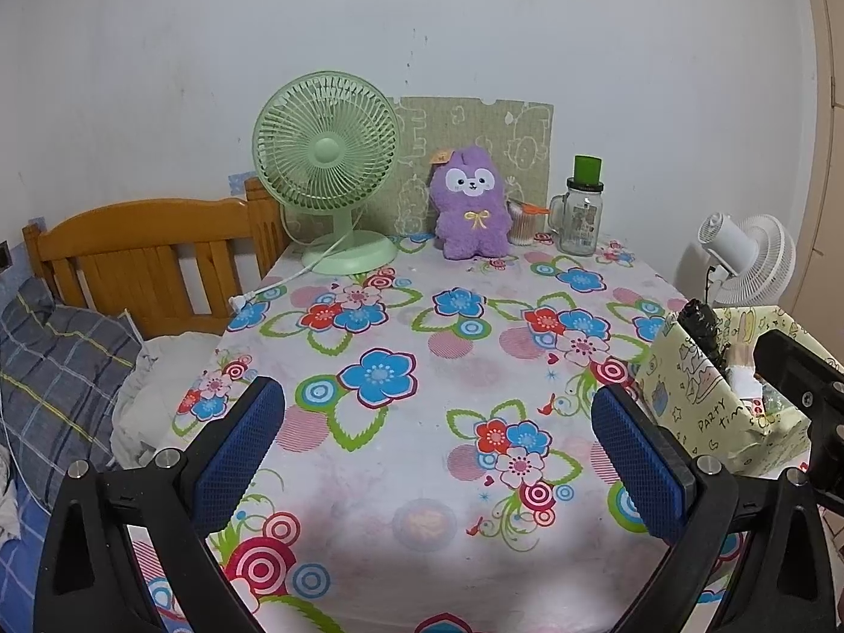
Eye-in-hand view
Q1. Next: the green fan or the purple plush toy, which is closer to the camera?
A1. green fan

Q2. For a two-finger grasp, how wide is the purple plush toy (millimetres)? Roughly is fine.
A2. 122

